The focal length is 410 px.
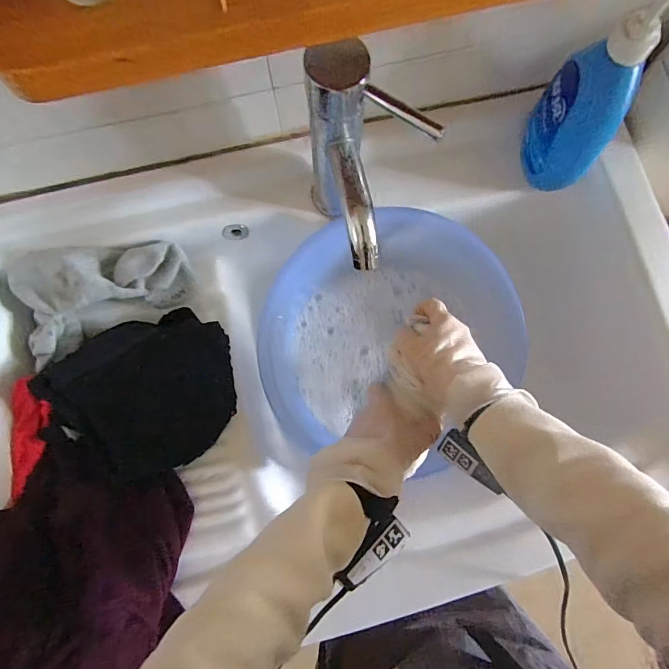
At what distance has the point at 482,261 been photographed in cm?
50.7

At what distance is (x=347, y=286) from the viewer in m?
0.581

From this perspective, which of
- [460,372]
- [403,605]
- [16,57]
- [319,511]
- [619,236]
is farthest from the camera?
[619,236]

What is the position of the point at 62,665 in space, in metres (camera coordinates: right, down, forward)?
(-0.235, 0.288, 0.349)

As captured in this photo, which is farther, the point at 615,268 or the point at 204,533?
the point at 615,268

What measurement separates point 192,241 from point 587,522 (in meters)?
0.484

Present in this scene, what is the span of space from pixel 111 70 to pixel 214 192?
0.949 ft

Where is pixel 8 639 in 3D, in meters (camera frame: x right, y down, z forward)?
(-0.277, 0.260, 0.347)

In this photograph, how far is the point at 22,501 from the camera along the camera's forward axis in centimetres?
41.2

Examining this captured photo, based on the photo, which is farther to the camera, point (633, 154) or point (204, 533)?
point (633, 154)

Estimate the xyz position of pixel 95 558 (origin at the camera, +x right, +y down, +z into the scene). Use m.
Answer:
(-0.224, 0.211, 0.384)

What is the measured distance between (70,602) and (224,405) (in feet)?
0.740

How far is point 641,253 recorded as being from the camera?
0.456m

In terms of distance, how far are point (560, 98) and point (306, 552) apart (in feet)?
1.601

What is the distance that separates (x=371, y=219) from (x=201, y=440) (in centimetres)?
30.3

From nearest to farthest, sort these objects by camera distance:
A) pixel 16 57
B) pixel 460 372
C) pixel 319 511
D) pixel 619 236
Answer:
pixel 16 57, pixel 319 511, pixel 460 372, pixel 619 236

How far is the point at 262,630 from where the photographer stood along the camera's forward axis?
0.784 feet

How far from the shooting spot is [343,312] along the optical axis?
0.582 meters

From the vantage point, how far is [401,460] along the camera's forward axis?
14.54 inches

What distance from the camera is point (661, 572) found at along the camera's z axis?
21.7cm

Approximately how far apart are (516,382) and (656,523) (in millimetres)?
299

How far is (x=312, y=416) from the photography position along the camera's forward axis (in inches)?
21.41

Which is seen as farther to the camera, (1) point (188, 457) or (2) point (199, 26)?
(1) point (188, 457)
